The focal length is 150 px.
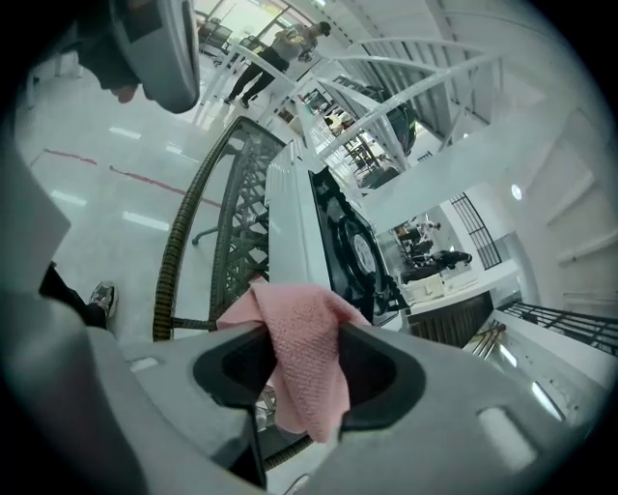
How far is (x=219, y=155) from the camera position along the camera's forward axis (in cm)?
16.5

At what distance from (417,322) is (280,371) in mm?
2957

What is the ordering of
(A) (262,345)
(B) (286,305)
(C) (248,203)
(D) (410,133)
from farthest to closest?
(D) (410,133) > (C) (248,203) > (B) (286,305) > (A) (262,345)

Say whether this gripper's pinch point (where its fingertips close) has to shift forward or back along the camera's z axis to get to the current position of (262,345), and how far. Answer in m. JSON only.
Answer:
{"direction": "back", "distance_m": 0.023}

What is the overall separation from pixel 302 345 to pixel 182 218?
0.474 feet

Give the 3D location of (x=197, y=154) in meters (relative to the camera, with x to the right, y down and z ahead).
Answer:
(-0.866, -0.716, 0.820)

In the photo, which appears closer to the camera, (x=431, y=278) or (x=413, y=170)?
(x=413, y=170)

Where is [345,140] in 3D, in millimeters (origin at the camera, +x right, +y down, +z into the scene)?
(172, -545, 626)

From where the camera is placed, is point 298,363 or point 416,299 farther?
point 416,299

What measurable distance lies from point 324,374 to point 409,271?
3.567m

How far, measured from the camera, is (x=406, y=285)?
9.050ft

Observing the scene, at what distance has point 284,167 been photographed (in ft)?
0.650

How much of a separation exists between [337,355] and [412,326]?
296.0 centimetres

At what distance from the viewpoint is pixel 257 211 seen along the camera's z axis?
0.206 metres

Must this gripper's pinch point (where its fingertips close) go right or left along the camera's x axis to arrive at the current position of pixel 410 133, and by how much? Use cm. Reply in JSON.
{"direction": "right", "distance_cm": 65.8}

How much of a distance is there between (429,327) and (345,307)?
10.713 feet

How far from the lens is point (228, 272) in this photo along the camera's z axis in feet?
0.470

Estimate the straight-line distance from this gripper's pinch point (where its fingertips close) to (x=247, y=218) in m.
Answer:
0.148

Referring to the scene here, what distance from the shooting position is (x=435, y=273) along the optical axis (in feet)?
8.200

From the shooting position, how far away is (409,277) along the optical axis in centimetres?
285.4

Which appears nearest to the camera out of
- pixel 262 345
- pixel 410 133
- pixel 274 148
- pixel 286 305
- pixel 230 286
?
pixel 262 345

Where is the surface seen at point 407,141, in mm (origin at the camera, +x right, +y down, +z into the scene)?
(633, -704, 726)

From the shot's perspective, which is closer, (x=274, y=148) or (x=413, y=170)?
(x=274, y=148)

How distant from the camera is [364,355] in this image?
0.241 ft

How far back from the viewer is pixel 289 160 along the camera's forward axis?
19.6cm

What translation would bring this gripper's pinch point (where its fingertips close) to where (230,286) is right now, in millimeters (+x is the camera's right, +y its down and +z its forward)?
(-78, -13, 32)

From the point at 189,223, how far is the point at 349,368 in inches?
7.06
